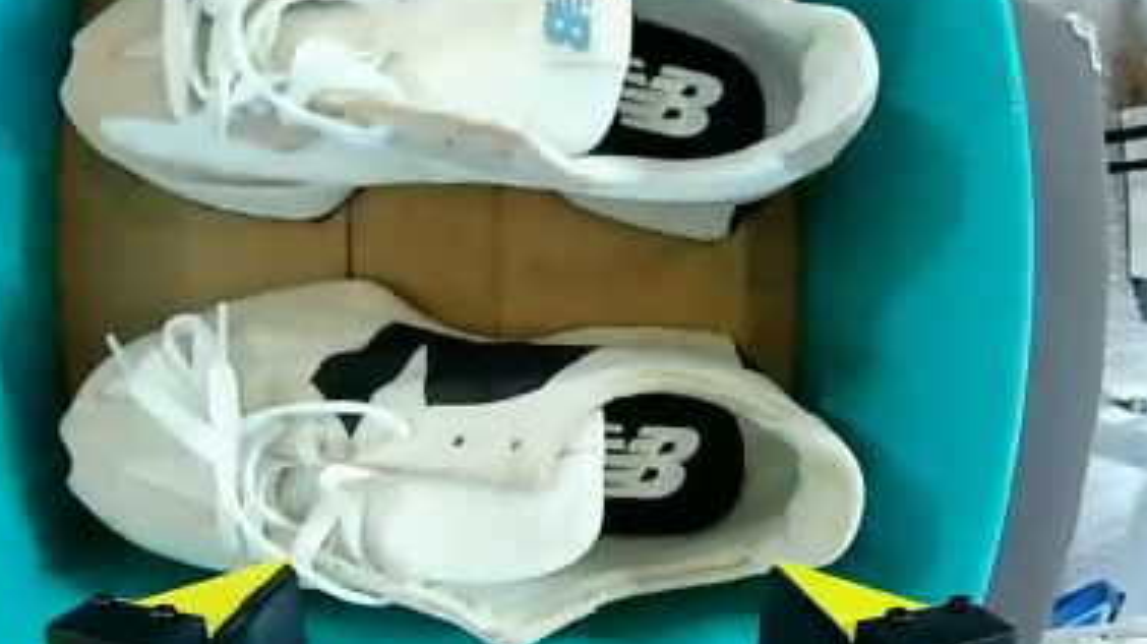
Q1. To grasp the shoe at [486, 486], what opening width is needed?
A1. That'd be about 8.6cm.

